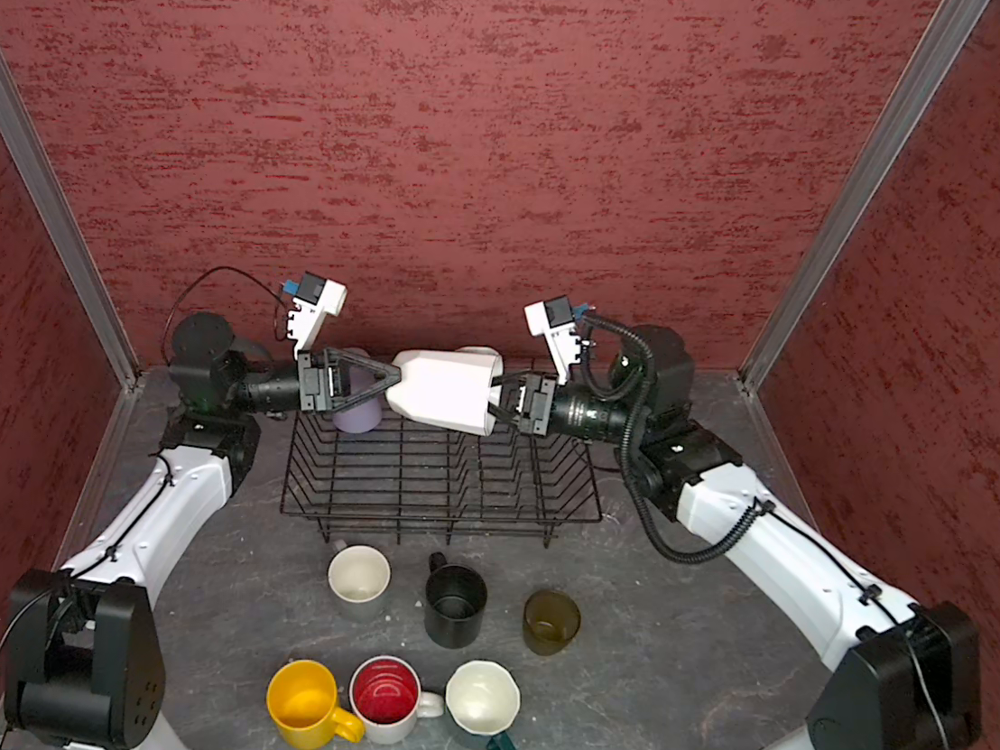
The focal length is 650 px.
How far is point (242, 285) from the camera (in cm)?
112.5
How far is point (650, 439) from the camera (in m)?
0.63
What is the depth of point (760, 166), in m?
0.96
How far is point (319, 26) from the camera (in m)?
0.81
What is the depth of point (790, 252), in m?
1.08
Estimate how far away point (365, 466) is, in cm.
109.2
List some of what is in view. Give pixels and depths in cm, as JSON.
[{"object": "black mug", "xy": [455, 596], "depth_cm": 90.9}, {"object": "white mug green handle", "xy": [484, 695], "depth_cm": 82.6}, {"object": "yellow mug", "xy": [302, 696], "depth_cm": 83.8}, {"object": "white mug grey outside", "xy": [356, 572], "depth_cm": 90.2}, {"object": "white mug red inside", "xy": [387, 694], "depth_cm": 85.2}]
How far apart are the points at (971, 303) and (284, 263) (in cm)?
94.7
